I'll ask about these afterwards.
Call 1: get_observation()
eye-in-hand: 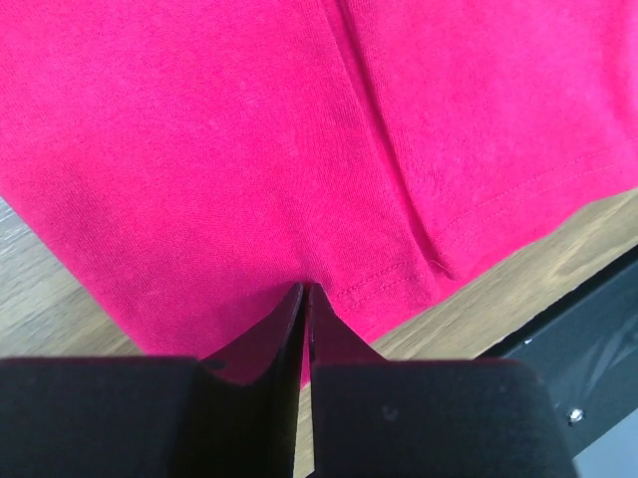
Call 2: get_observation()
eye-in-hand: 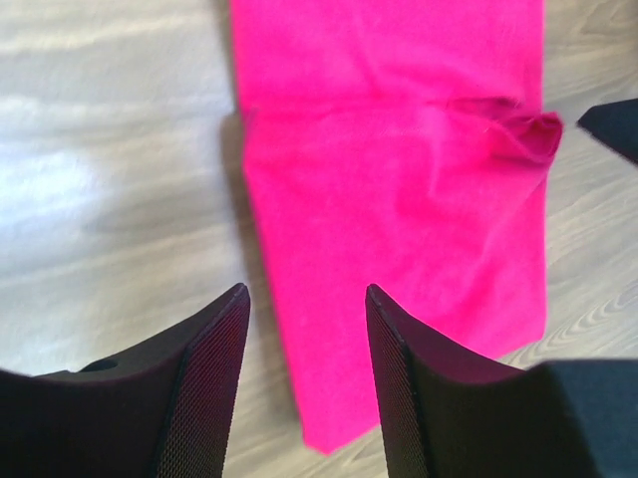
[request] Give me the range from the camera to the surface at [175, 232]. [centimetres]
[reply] 20.6 centimeters
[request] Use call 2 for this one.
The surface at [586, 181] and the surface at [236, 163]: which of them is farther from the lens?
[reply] the surface at [586, 181]
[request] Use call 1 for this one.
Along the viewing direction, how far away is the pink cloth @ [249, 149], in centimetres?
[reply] 12.8 centimeters
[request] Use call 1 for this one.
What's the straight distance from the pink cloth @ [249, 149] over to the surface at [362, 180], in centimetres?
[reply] 4.3 centimeters
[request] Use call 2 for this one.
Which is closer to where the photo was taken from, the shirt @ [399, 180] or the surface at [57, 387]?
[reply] the surface at [57, 387]
